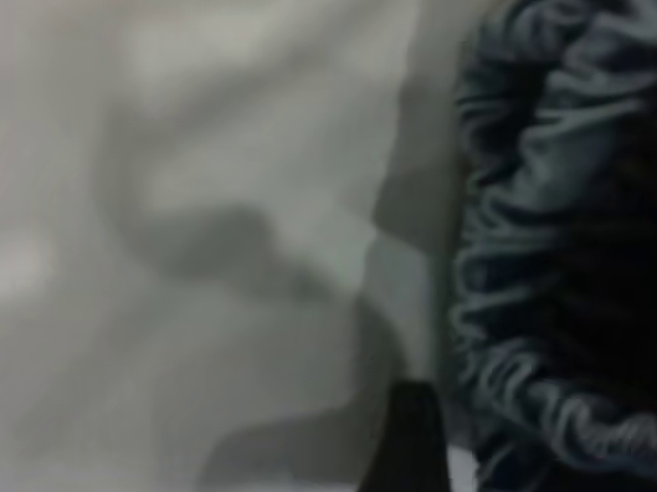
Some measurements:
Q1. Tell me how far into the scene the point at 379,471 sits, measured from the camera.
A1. 0.095 metres

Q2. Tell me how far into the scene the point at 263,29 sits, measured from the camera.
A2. 0.107 metres

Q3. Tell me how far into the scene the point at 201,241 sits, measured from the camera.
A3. 0.109 metres

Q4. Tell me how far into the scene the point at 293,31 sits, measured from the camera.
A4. 0.109 metres

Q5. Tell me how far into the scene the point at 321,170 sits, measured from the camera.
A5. 0.116 metres

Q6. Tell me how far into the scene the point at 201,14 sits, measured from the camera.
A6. 0.102 metres

